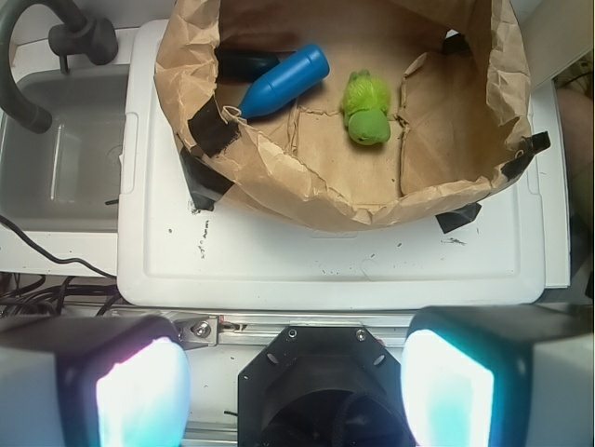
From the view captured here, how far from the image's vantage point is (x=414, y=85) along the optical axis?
11.60 inches

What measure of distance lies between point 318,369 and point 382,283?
10.0 centimetres

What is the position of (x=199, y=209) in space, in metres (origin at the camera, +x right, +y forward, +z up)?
(-0.081, 0.297, 0.017)

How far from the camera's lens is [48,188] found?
13.49 inches

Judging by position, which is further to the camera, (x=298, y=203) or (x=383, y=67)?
(x=383, y=67)

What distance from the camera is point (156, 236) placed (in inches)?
11.66

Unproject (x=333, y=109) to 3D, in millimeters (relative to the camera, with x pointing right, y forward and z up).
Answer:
(50, 300, 117)

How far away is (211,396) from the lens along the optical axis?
0.287m

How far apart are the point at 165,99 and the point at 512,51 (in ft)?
0.788

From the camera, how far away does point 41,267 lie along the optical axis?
1.028ft

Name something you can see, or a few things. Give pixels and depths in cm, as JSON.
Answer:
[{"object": "grey sink", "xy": [55, 158], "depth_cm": 34.5}, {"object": "green animal", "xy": [363, 106], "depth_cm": 27.5}, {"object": "white lid", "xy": [326, 266], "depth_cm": 28.8}]

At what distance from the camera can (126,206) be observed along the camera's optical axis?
0.982 ft

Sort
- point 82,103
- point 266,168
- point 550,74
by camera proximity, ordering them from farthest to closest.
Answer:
1. point 82,103
2. point 550,74
3. point 266,168

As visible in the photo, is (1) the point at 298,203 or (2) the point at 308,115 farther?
(2) the point at 308,115

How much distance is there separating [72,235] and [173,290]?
13.1cm

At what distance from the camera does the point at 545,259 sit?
0.281 meters

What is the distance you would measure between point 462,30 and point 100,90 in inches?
14.94

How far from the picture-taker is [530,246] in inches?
11.09
